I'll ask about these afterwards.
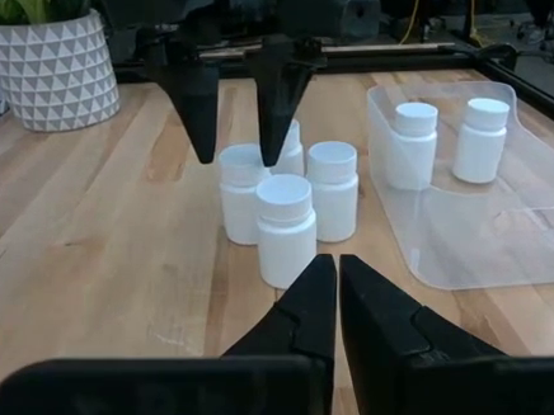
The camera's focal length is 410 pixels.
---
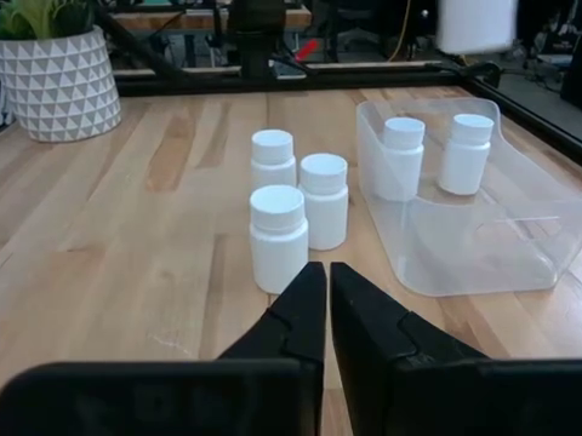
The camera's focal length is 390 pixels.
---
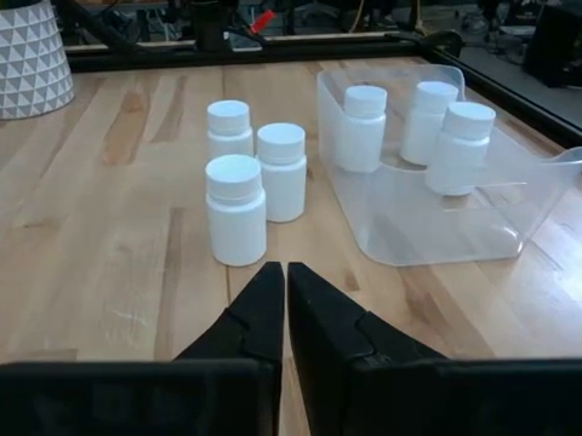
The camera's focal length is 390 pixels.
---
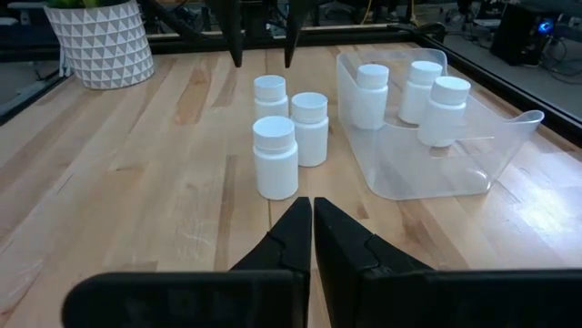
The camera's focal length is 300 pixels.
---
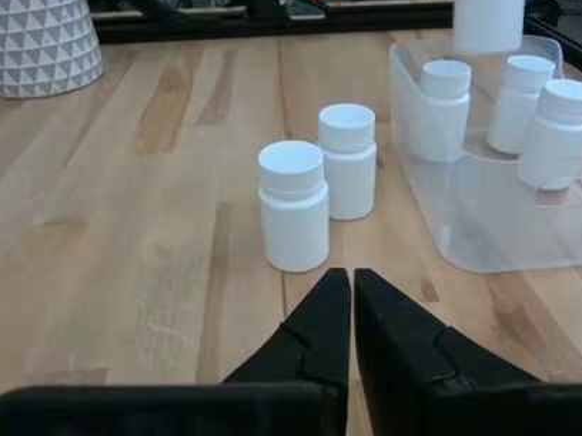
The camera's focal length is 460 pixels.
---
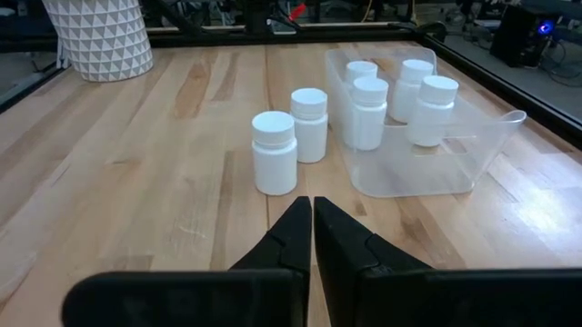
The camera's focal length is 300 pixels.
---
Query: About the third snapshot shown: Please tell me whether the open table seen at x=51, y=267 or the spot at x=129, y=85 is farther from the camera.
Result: the spot at x=129, y=85
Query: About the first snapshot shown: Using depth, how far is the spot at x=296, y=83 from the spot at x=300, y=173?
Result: I'd say 3.8 inches.
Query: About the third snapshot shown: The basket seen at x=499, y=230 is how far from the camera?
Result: 10.7 inches.
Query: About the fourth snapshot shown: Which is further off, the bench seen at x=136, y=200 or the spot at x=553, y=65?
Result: The spot at x=553, y=65 is more distant.
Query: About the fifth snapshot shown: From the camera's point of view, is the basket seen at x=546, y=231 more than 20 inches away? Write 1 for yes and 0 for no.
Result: 0
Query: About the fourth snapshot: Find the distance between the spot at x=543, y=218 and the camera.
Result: 10.0 inches, roughly.
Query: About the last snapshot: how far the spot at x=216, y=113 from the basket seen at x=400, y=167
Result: Looks like 10.4 inches.
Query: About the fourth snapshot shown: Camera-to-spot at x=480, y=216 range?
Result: Its depth is about 10.2 inches.
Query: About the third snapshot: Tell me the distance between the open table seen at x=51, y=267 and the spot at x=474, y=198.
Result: Straight line: 11.3 inches.
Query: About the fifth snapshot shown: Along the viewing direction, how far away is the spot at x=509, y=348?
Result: I'd estimate 8.9 inches.
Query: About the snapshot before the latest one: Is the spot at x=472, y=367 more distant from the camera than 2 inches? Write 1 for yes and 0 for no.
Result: 1
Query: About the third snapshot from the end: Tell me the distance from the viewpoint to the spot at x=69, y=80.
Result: It's 21.9 inches away.
